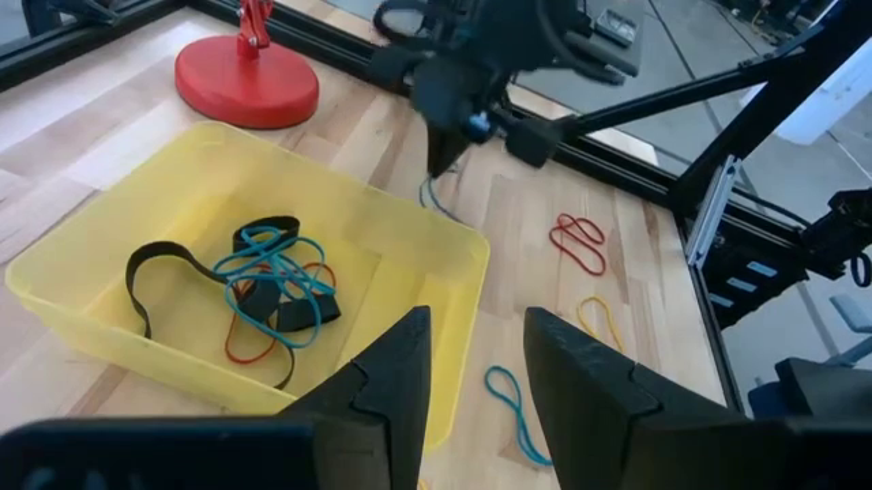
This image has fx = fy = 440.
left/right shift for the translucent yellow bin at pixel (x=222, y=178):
left by 20.0 centimeters
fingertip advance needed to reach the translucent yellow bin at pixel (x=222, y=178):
28.2 centimeters
